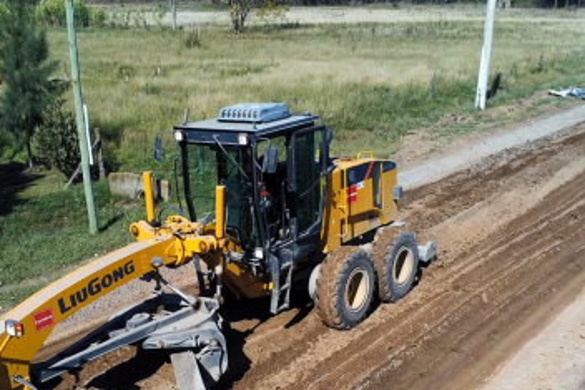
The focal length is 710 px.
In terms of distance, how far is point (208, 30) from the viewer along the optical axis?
6286cm

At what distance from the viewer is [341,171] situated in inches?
369

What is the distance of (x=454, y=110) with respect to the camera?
997 inches

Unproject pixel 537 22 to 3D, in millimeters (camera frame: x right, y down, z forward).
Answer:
(24038, -16871, 73662)

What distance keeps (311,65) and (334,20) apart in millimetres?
39862

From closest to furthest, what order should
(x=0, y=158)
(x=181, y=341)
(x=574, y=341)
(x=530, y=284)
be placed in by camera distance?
(x=181, y=341) → (x=574, y=341) → (x=530, y=284) → (x=0, y=158)

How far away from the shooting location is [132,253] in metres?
6.73

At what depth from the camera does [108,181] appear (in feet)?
52.7

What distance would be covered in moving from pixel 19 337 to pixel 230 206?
282cm

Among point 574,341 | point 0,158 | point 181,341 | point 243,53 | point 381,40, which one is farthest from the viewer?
point 381,40

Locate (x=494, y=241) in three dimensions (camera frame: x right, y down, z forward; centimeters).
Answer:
(352, 83, 1269)

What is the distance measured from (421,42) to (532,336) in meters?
44.2

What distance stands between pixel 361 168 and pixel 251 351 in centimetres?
295

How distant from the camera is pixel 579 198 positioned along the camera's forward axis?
1550cm

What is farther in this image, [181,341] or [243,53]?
[243,53]

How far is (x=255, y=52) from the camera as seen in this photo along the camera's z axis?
45.8 m

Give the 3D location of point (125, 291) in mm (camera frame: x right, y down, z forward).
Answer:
(-2500, 1439, 10442)

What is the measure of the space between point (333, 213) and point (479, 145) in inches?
479

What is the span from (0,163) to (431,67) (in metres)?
22.7

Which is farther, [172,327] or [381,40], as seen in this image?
[381,40]

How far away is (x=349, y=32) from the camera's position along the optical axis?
59962 millimetres

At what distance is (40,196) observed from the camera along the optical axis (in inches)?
647

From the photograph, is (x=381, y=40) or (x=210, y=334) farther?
(x=381, y=40)
